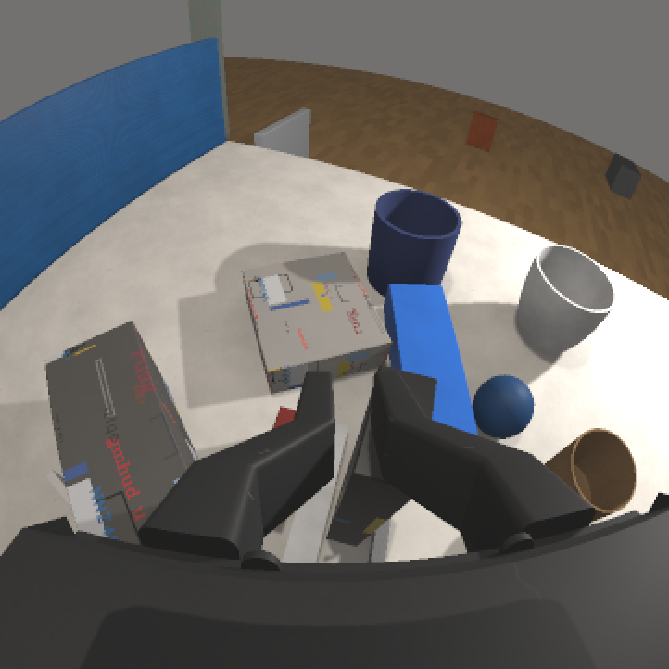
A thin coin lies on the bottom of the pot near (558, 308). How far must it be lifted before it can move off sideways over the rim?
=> 85 millimetres.
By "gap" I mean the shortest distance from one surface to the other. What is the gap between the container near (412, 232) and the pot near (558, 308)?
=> 85 millimetres.
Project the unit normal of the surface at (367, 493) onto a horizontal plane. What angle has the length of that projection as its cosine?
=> 0°.
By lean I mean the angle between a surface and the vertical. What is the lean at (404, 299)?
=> 90°.
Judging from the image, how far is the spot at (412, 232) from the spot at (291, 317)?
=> 198 millimetres.
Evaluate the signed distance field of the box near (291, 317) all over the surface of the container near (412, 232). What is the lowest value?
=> 27 millimetres.
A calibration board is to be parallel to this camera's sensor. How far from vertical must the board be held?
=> 52°.
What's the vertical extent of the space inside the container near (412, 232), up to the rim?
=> 89 millimetres.
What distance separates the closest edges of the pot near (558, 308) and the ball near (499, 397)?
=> 75 millimetres.
